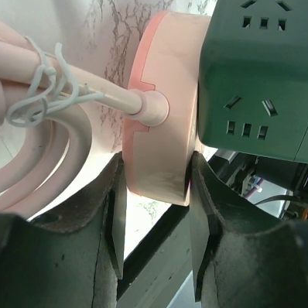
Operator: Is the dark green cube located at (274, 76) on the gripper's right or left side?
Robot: The dark green cube located at (274, 76)? right.
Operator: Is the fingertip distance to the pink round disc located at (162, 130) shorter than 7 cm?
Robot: Yep.
